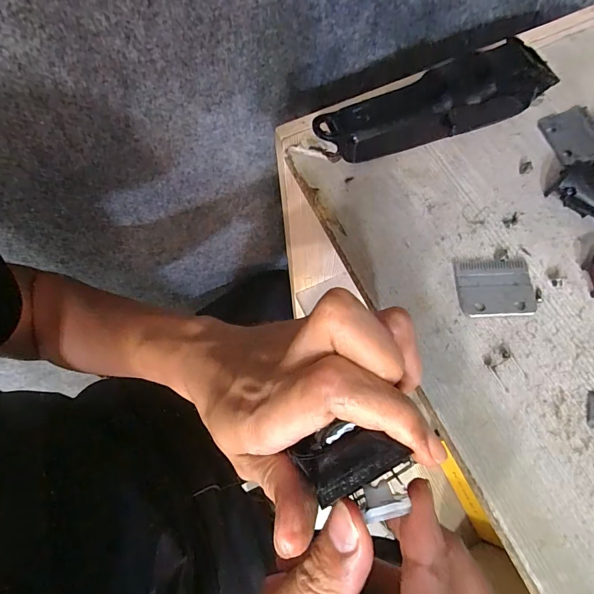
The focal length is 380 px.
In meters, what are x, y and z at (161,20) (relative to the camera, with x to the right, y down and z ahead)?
(-0.115, -0.231, 0.338)

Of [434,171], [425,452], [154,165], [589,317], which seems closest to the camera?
[425,452]

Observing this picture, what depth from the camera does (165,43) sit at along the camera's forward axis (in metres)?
0.35

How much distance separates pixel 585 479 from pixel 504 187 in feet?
0.64

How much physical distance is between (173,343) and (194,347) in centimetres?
2.1

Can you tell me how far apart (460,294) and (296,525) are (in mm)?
183

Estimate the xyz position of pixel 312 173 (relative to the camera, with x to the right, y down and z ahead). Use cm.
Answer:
(1.1, -9.3, 30.2)

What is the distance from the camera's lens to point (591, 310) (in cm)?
24.8

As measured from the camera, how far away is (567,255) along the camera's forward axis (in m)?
0.27

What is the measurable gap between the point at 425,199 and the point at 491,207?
4.5 centimetres

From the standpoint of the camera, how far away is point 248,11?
362 millimetres

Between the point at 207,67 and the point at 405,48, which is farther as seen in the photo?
the point at 405,48

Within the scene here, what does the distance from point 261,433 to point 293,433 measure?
16 millimetres

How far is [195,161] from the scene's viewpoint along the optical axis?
1.560 feet

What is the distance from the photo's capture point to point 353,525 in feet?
0.42

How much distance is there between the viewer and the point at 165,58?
1.197 feet

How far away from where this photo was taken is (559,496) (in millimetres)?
207

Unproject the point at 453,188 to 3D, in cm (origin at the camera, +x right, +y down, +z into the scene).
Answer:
(11.4, -7.8, 29.1)

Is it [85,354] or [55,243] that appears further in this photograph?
[55,243]

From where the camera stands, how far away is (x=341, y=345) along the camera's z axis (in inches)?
5.35

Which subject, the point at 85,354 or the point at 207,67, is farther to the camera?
the point at 207,67

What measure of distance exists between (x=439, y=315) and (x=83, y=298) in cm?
29.2

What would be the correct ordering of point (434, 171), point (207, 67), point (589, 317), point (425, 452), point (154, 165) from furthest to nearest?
point (154, 165) > point (207, 67) > point (434, 171) > point (589, 317) > point (425, 452)
